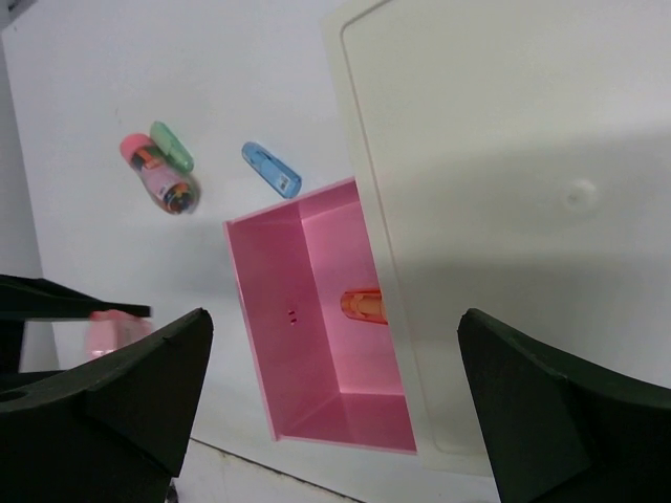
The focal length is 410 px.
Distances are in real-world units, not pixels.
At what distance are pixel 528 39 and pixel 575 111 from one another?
0.033 m

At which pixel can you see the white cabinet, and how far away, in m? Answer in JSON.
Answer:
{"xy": [503, 157], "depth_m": 0.165}

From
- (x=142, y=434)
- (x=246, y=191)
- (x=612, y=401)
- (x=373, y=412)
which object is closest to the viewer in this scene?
(x=612, y=401)

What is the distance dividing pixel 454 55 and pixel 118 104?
566 millimetres

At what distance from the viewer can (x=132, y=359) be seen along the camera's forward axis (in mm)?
94

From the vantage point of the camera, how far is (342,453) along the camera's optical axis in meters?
0.445

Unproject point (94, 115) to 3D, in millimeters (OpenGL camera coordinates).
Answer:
(-378, 215, -622)

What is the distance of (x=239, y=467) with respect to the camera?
21.36 inches

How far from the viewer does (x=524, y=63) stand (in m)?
0.156

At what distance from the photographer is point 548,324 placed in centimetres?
16.5

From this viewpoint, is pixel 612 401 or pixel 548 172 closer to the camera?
pixel 612 401

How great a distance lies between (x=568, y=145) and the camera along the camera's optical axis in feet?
0.500

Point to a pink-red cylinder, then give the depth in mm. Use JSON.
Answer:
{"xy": [158, 176], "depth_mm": 489}

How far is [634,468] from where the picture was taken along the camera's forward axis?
0.204 ft

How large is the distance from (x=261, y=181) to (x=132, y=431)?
1.254 ft

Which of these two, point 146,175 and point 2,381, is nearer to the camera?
point 2,381

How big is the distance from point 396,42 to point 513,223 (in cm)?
9.5

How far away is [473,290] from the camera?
18.0cm

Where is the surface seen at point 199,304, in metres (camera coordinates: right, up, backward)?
(-0.190, -0.063, -0.545)
